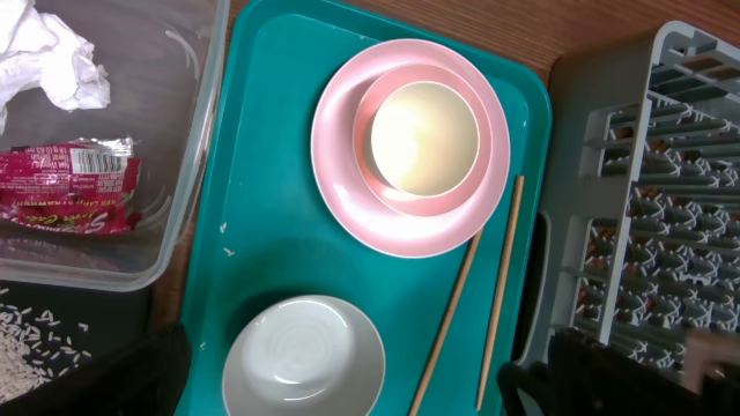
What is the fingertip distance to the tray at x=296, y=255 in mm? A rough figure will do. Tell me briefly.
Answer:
230 mm in a straight line.
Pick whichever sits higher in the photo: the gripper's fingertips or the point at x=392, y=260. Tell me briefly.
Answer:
In the photo, the point at x=392, y=260 appears higher than the gripper's fingertips.
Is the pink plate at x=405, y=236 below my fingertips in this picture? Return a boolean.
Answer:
False.
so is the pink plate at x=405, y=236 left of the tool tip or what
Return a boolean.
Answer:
False
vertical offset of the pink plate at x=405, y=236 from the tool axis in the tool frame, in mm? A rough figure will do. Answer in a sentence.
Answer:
Go 96 mm down.
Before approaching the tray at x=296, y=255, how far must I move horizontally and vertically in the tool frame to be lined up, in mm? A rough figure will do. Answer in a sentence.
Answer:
Move the gripper 63 mm left and 102 mm down.
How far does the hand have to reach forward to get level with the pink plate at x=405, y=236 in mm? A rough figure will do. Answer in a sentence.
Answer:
I'd say 219 mm.
